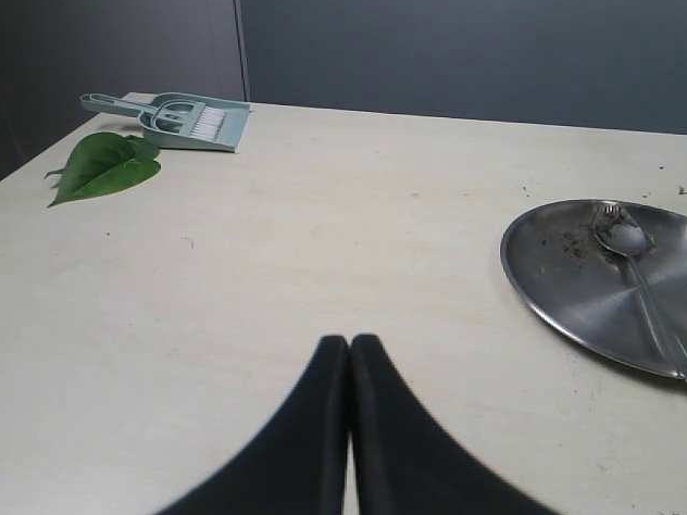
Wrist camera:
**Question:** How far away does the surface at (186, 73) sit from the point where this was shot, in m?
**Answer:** 1.094m

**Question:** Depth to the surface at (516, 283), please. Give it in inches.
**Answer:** 15.4in

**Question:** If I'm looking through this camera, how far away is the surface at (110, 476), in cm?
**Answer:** 28.5cm

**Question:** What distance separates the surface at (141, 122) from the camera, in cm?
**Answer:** 59.5cm

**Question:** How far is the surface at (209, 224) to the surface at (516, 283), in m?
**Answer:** 0.263m

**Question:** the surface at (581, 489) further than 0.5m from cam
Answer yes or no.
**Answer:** No

